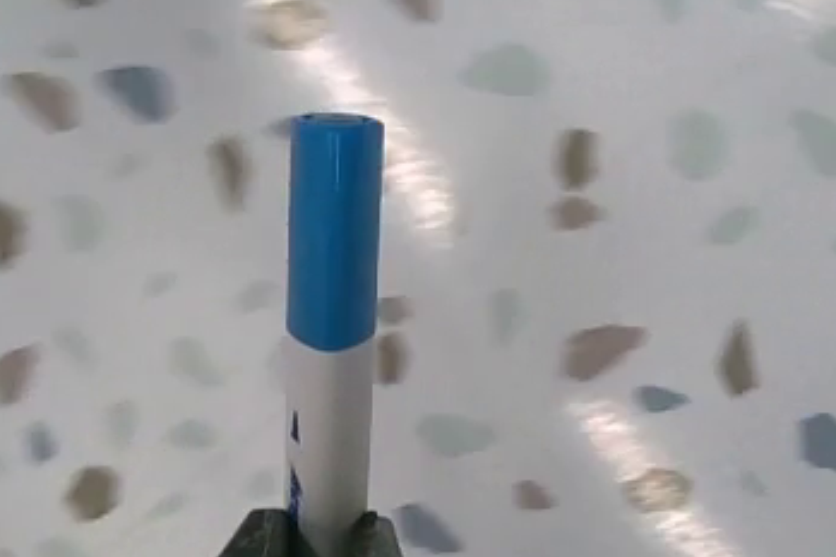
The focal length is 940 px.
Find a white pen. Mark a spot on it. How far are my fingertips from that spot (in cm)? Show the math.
Where the fingertips would meet: at (321, 537), depth ≈ 14.8 cm
White pen: at (339, 147), depth ≈ 11.6 cm
Ahead = object depth - fingertip depth = 11.6 - 14.8 = -3.2 cm
Right of the fingertips ≈ 0.4 cm
Down from the fingertips ≈ -5.3 cm
Total distance = sqrt(ahead^2 + right^2 + down^2) = sqrt((-3.2)^2 + 0.4^2 + (-5.3)^2) = 6.2 cm
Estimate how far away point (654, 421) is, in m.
0.230
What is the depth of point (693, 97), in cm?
20.8
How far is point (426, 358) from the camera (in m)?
0.238
